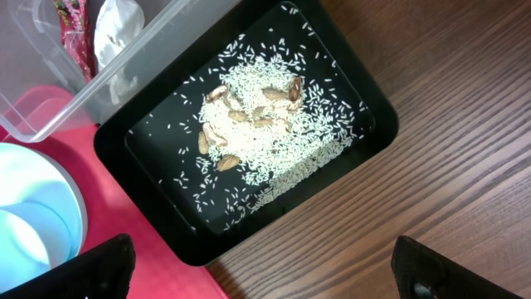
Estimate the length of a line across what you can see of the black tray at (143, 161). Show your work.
Real size ≈ 19.0 cm
Edge pixels: (187, 50), (297, 205)
Size in the image = √((297 - 187)² + (205 - 50)²) = 190 px
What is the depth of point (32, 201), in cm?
34.3
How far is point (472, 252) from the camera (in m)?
0.296
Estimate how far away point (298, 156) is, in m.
0.297
